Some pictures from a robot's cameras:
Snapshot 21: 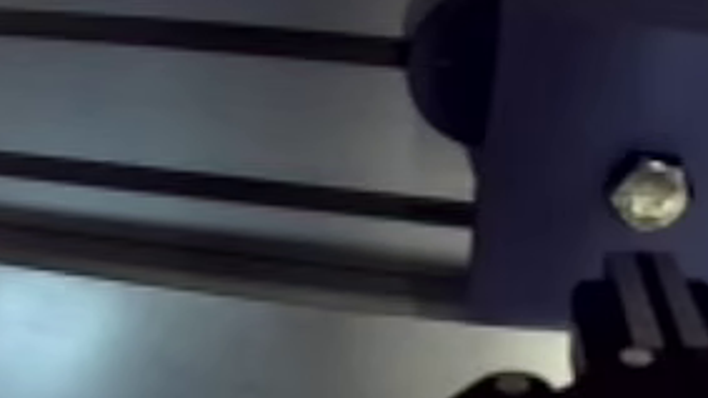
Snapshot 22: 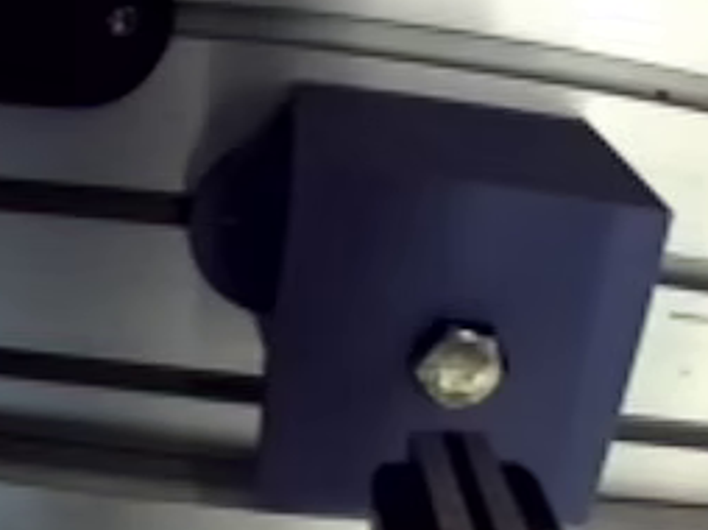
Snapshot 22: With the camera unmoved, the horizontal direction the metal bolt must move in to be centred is left.
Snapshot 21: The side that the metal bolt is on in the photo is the right.
